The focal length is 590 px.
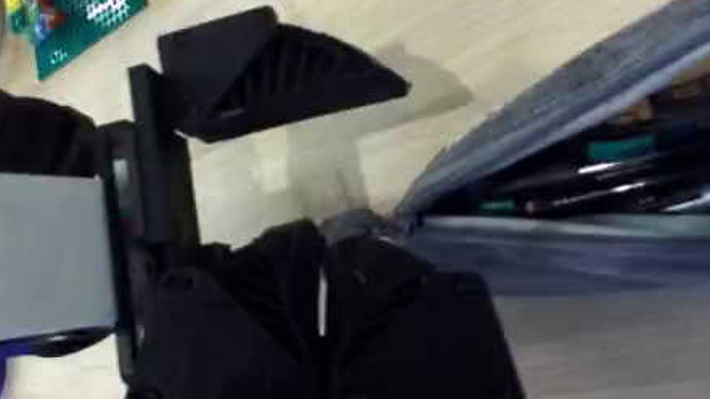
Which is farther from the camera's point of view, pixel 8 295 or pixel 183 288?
pixel 8 295

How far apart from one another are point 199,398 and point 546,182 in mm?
166

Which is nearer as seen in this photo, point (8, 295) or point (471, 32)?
point (8, 295)

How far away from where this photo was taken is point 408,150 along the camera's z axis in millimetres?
320

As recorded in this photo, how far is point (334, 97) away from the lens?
0.812ft

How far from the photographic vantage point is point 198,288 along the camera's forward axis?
0.456 feet

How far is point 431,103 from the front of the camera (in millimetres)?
314

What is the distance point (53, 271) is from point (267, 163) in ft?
0.629

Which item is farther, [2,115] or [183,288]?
[2,115]

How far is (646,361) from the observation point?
0.256 metres

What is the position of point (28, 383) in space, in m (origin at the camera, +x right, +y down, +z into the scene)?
(-0.297, 0.167, 0.516)

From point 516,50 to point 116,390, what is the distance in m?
0.381

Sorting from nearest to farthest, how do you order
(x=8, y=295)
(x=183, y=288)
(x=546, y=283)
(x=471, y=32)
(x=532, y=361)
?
(x=183, y=288) < (x=8, y=295) < (x=546, y=283) < (x=532, y=361) < (x=471, y=32)

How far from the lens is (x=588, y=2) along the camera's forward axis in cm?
27.3

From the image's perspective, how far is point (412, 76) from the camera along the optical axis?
32.2cm

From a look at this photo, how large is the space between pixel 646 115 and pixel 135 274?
0.655 ft

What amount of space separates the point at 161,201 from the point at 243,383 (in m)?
0.123

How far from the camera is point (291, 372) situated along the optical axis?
0.382ft

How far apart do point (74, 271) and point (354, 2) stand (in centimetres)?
22.3

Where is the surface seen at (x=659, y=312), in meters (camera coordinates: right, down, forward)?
(0.127, 0.047, 0.254)

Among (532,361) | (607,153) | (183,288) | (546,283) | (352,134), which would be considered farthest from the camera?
(352,134)

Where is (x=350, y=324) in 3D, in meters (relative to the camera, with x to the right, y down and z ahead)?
(-0.001, 0.028, 0.133)

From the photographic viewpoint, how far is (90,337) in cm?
22.4
